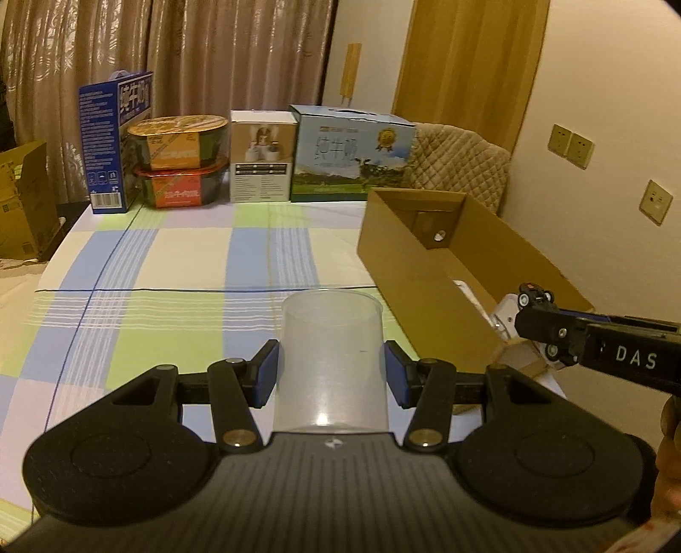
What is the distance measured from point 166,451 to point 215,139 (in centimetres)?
60.4

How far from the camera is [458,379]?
0.308ft

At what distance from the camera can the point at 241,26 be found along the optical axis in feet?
3.67

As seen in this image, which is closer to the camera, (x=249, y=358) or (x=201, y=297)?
(x=249, y=358)

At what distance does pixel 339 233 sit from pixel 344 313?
48.2cm

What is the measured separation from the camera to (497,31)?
65.7 cm

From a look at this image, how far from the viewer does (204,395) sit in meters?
0.09

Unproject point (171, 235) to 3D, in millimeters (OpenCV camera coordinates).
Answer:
(-298, -62, 531)

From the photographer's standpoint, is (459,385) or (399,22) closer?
(459,385)

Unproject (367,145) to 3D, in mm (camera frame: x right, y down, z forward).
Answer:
(75, -272, 662)

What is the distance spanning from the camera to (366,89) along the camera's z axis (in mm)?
929

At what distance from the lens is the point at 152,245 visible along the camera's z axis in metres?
0.50

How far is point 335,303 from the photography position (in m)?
0.15

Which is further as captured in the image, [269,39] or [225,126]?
[269,39]

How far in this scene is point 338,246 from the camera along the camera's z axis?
586 millimetres

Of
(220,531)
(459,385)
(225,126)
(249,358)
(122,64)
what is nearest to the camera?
(220,531)

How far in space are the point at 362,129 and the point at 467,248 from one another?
330mm

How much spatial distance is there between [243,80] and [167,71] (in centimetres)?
38.3

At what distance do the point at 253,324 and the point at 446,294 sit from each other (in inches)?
9.71

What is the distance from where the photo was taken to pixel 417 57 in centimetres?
68.9

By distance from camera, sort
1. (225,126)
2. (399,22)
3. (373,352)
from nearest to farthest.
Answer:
(373,352) → (225,126) → (399,22)

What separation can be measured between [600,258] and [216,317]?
955 mm

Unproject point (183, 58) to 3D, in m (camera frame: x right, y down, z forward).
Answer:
(-0.694, -0.978, 1.110)
